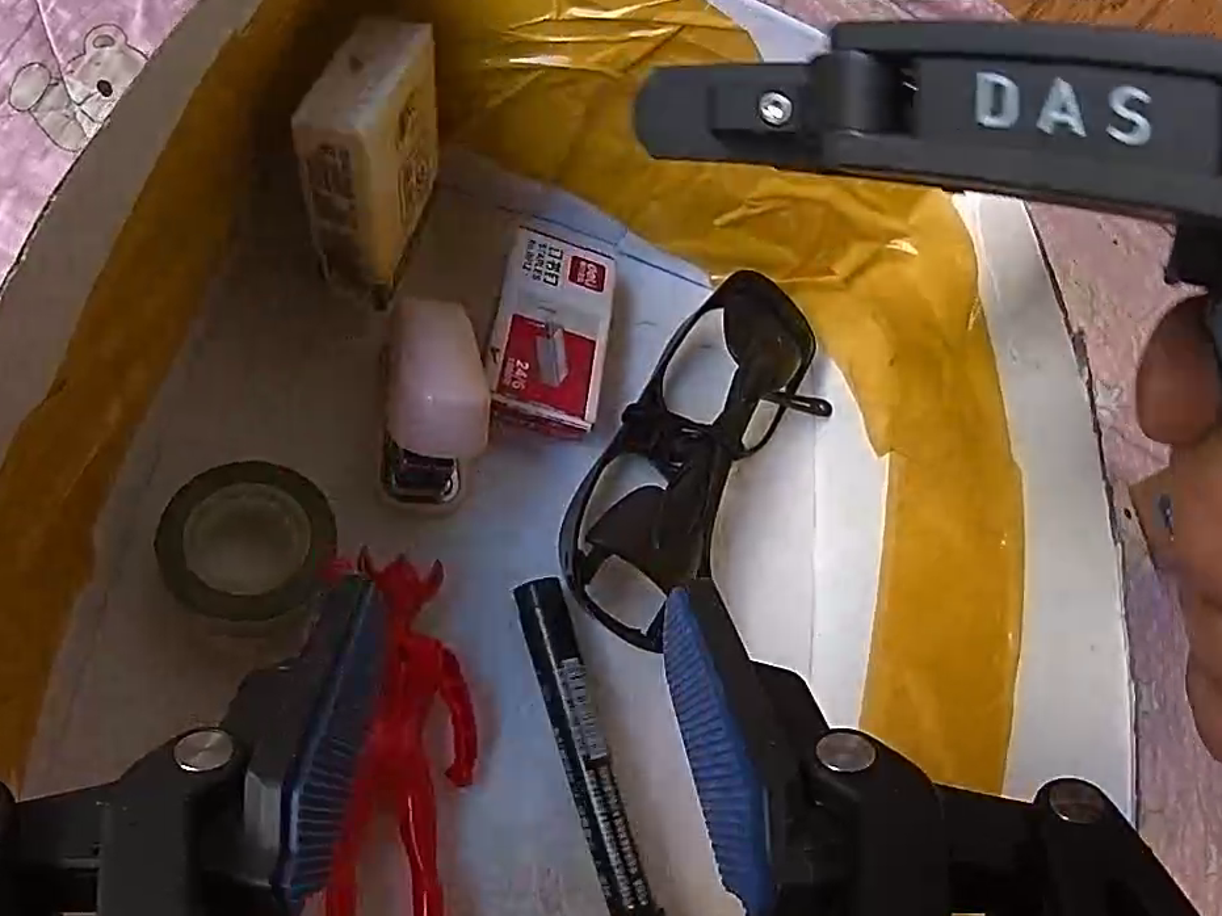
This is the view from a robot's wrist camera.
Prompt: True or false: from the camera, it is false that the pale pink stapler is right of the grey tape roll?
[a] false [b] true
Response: a

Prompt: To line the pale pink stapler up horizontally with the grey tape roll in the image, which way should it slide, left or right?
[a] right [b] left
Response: b

